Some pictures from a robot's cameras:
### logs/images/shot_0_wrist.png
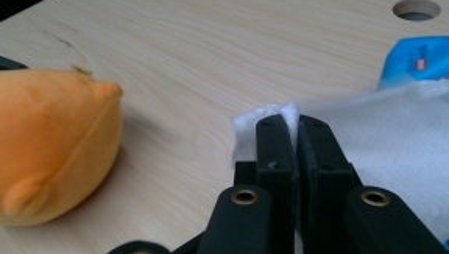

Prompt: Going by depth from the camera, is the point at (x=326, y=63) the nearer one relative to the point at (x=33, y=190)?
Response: Nope

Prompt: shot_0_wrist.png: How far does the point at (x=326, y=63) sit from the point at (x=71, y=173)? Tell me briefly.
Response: About 24.0 cm.

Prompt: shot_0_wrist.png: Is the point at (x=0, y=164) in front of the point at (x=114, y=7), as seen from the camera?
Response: Yep

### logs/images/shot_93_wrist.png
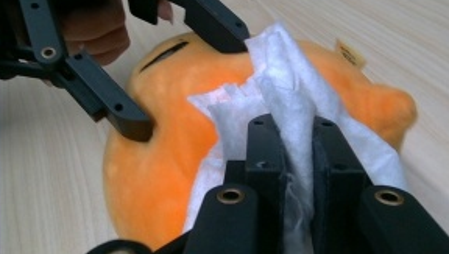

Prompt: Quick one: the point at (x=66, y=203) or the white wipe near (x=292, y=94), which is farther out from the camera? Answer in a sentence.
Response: The point at (x=66, y=203) is the farther one.

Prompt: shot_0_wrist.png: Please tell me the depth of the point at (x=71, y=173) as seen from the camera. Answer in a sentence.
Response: It's about 23.2 cm away.

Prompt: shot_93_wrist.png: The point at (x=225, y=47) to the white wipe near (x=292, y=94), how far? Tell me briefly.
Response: Approximately 6.9 cm.

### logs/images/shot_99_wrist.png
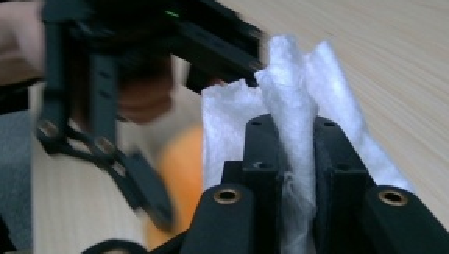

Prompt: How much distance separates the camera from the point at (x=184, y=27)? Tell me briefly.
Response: Roughly 17.9 cm from the viewpoint.

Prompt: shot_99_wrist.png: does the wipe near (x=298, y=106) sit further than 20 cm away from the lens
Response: Nope

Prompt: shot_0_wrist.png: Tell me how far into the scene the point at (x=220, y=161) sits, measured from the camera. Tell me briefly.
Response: Estimated at 27.2 cm.

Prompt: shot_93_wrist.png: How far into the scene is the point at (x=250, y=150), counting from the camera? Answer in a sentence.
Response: The point at (x=250, y=150) sits about 8.1 cm away.

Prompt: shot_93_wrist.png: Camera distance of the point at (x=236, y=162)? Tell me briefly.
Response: Estimated at 8.9 cm.

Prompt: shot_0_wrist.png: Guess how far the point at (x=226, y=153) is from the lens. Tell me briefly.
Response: Maybe 27.6 cm.

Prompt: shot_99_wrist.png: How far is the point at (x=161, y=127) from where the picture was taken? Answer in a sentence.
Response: The camera is 32.7 cm from the point at (x=161, y=127).

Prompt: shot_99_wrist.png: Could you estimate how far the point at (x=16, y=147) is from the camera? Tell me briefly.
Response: 144.3 cm or so.

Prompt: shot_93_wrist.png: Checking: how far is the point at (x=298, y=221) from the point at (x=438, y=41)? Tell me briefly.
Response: Somewhere around 22.5 cm.

